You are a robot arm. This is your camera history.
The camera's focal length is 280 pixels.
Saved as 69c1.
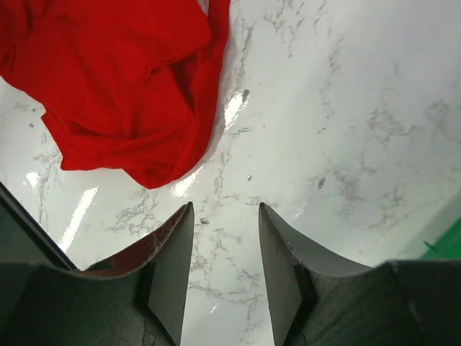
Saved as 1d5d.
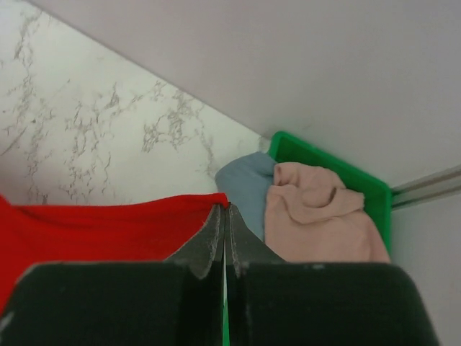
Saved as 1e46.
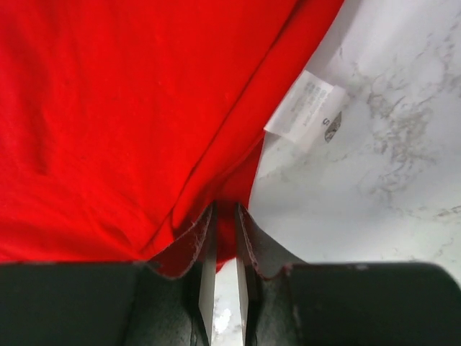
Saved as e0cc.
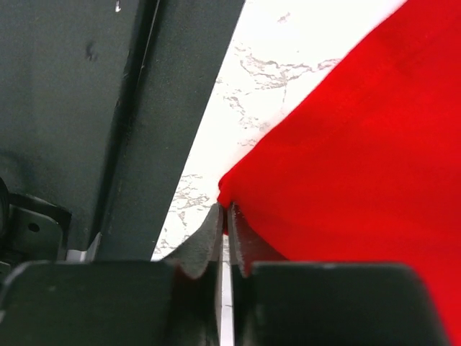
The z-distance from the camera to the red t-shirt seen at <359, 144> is 12.9 centimetres.
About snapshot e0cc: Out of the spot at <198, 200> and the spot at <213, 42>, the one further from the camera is the spot at <198, 200>.
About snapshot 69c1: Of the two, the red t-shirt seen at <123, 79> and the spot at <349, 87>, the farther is the red t-shirt seen at <123, 79>.
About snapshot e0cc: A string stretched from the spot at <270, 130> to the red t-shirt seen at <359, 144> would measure 4.2 centimetres.
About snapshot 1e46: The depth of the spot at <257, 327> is 6.3 centimetres.
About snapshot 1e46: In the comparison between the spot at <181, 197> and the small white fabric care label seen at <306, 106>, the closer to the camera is the small white fabric care label seen at <306, 106>.
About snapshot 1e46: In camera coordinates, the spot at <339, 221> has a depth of 14.3 centimetres.
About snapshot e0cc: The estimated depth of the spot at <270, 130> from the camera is 13.1 centimetres.
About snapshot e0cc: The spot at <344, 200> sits 14.1 centimetres from the camera.
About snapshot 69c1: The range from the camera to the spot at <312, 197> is 30.7 centimetres.
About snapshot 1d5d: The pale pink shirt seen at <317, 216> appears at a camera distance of 43.3 centimetres.
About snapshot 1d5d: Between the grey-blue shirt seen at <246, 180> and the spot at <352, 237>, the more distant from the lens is the spot at <352, 237>.
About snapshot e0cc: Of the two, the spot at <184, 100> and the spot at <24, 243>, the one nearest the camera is the spot at <184, 100>.
